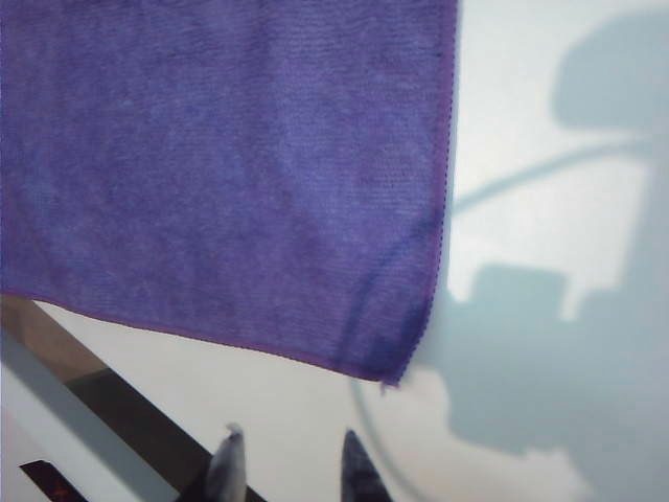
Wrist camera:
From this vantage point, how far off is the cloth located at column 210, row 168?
about 0.198m
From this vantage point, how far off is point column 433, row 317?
about 0.165m
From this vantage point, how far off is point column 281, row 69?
about 0.174m
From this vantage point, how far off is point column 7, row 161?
about 0.250m
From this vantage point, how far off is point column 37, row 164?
about 0.245m
